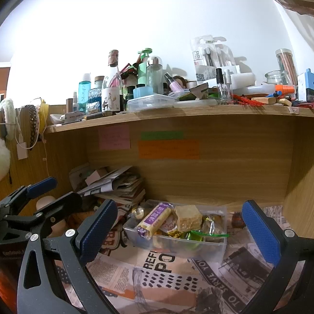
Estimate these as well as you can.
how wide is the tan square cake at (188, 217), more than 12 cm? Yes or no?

no

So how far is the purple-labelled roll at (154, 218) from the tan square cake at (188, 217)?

approximately 8.3 cm

